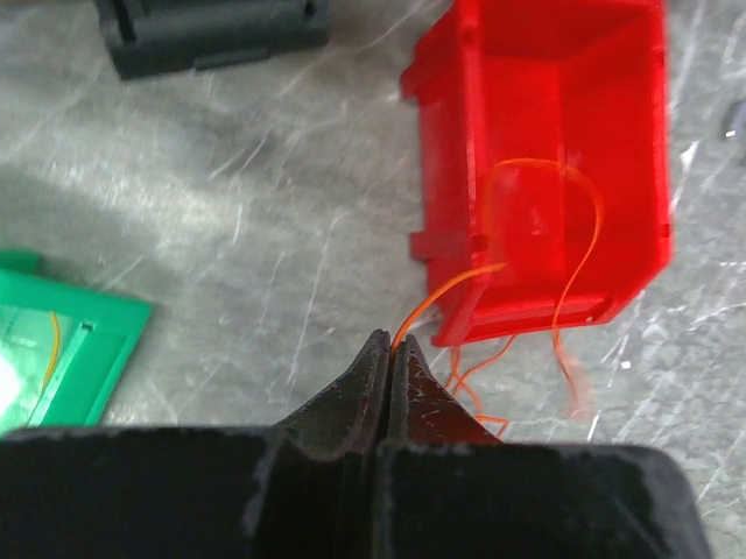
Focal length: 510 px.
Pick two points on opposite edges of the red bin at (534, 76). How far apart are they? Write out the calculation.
Physical span ≈ 12.9 cm
Edges: (423, 174), (667, 166)
Apparent span = √((667 - 423)² + (174 - 166)²) = 244 px
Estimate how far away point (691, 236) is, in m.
0.379
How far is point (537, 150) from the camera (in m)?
0.320
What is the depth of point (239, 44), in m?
0.116
